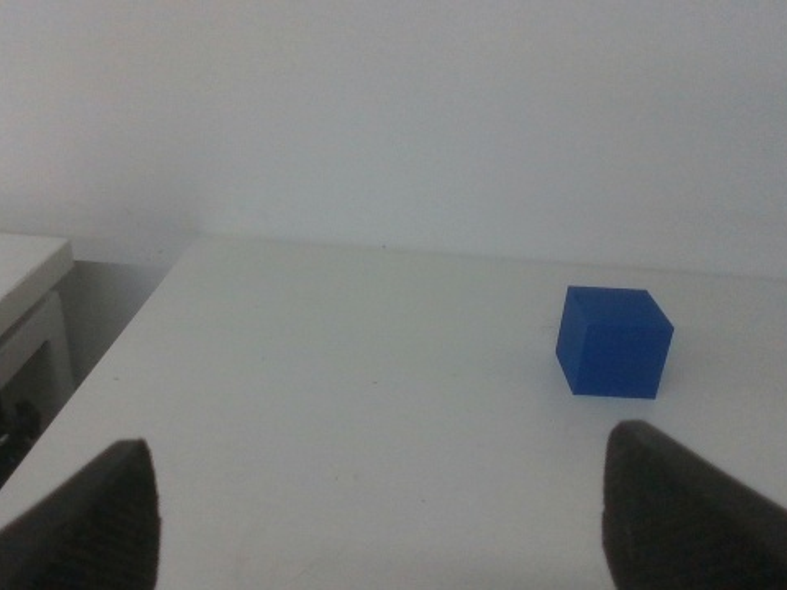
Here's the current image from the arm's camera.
<question>Give me the depth of the blue cube at (x=617, y=328). (Unit: cm) No need to be exact. Spell it out.</question>
<answer>forty-four centimetres</answer>
<question>the blue cube at (x=617, y=328), width
(Unit: cm) No need to be exact. Spell it out.</question>
<answer>seven centimetres</answer>
